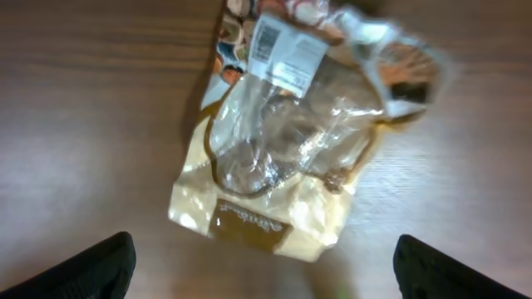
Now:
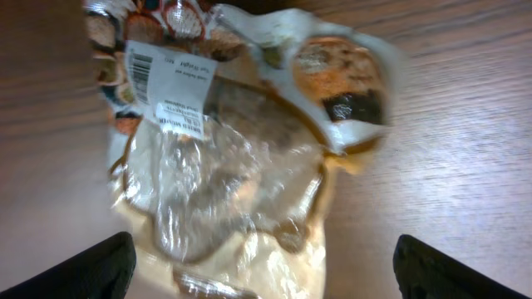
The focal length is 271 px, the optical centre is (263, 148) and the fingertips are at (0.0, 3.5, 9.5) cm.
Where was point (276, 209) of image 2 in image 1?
[333, 157]
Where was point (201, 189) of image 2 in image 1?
[281, 135]
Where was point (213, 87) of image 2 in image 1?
[322, 61]
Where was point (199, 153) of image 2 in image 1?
[292, 106]
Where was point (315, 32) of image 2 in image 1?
[397, 41]
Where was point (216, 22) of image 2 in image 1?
[333, 20]
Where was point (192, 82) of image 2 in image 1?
[308, 54]
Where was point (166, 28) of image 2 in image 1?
[291, 14]
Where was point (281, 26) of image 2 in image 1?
[374, 33]
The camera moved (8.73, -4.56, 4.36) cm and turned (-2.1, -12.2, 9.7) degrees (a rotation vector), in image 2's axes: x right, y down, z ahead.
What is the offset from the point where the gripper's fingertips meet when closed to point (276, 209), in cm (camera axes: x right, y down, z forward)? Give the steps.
Same point in image 1: (333, 157)
Lens distortion: small
Without the rotation = (333, 157) rotated by (2.1, 12.2, -9.7) degrees = (399, 129)
Parallax in x = 399 - 276 = 123 px
Pixels from centre = 399 - 263 = 136 px
Depth = (focal length * move right - pixels from centre * move ahead) / parallax = (271 * 8.73 - 136 * 4.36) / 123 = (2365.83 - 592.96) / 123 = 1772.87 / 123 = 14.4 cm
Right of the camera = (x - centre x) * depth / focal length = (276 - 263) * 14.4 / 271 = 0.7 cm
Down from the camera = (y - centre y) * depth / focal length = (209 - 148) * 14.4 / 271 = 3.2 cm
From the fingertips = (right, down, depth) - fingertips = (0.7, 3.2, 14.4) - (0.0, 3.5, 9.5) = (0.7, -0.3, 4.9) cm
Between the fingers? no
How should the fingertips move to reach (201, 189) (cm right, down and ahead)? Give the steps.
Same point in image 1: (281, 135)
Lens distortion: small
Without the rotation = (281, 135) rotated by (2.1, 12.2, -9.7) degrees = (337, 116)
Parallax in x = 337 - 201 = 136 px
Pixels from centre = 337 - 263 = 74 px
Depth = (focal length * move right - pixels from centre * move ahead) / parallax = (271 * 8.73 - 74 * 4.36) / 136 = (2365.83 - 322.64) / 136 = 2043.19 / 136 = 15.0 cm
Right of the camera = (x - centre x) * depth / focal length = (201 - 263) * 15.0 / 271 = -3.4 cm
Down from the camera = (y - centre y) * depth / focal length = (189 - 148) * 15.0 / 271 = 2.3 cm
From the fingertips = (right, down, depth) - fingertips = (-3.4, 2.3, 15.0) - (0.0, 3.5, 9.5) = (-3.4, -1.2, 5.5) cm
Between the fingers? no
